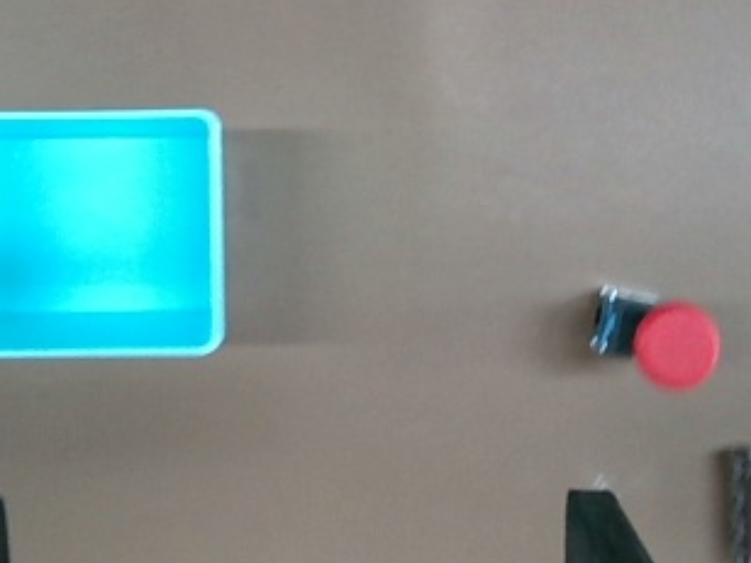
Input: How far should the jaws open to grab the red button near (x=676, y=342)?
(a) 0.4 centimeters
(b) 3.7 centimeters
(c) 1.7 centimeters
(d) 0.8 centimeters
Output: b
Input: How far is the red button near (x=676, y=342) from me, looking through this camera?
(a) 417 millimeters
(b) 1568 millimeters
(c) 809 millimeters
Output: a
